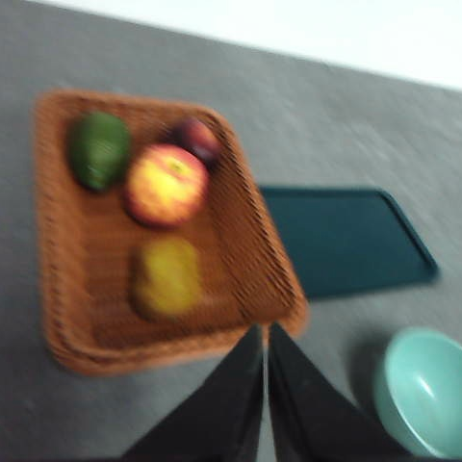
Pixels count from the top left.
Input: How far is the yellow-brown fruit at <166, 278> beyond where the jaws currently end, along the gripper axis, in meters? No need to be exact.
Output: 0.20 meters forward.
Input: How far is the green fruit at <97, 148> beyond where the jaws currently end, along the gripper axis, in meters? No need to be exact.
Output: 0.29 meters forward.
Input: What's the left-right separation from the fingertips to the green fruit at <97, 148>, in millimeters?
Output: About 151 millimeters left, I think.
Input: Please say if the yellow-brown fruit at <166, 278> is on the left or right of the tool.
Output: Going by the photo, left.
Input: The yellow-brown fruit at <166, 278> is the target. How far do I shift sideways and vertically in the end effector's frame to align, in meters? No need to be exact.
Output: Shift 0.08 meters left and 0.08 meters down.
